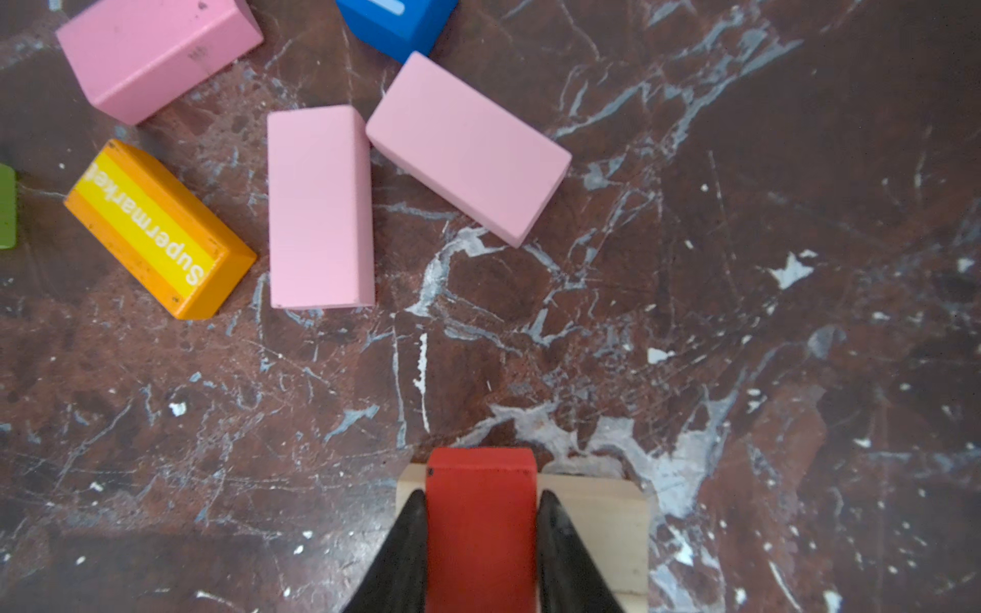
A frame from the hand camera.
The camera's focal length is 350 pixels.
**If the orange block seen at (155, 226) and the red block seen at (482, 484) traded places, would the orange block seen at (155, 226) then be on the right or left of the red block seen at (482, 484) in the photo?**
Right.

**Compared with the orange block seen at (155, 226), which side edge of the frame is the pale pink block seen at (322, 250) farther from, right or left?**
Left.

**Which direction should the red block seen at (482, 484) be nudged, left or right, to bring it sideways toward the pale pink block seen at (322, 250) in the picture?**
Left.

